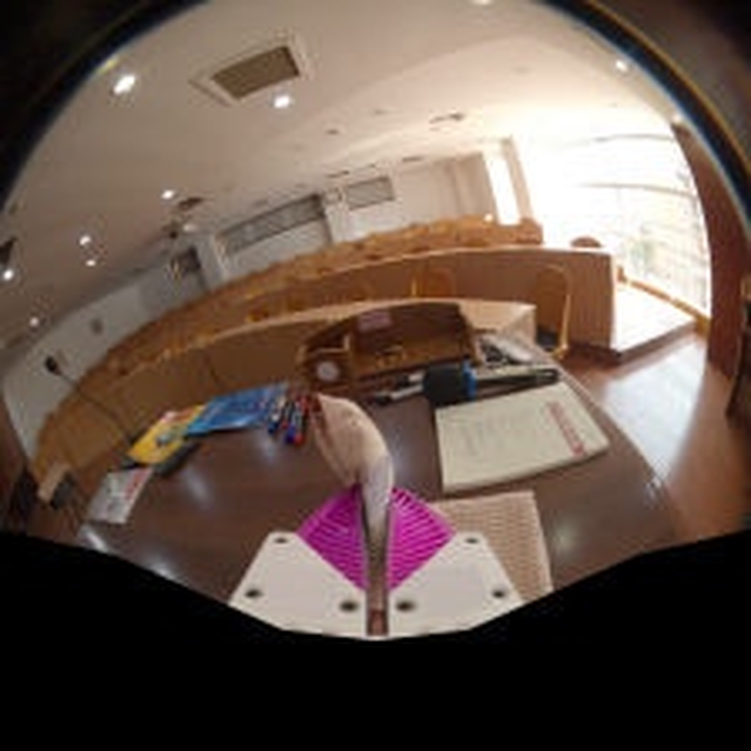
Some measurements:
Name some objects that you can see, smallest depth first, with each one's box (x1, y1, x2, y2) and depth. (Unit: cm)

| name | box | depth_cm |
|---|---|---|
| woven beige placemat | [429, 493, 553, 603] | 27.8 |
| white paper notebook | [436, 382, 610, 493] | 39.2 |
| black microphone | [422, 362, 560, 406] | 51.4 |
| yellow book | [127, 406, 205, 466] | 70.7 |
| blue book | [188, 382, 288, 436] | 72.0 |
| wooden desk organizer | [298, 302, 476, 392] | 73.3 |
| wooden chair | [526, 265, 570, 359] | 165.9 |
| wooden chair | [412, 268, 456, 298] | 245.8 |
| wooden chair | [342, 282, 372, 302] | 271.7 |
| wooden chair | [282, 295, 308, 315] | 309.4 |
| wooden chair | [245, 305, 272, 325] | 327.1 |

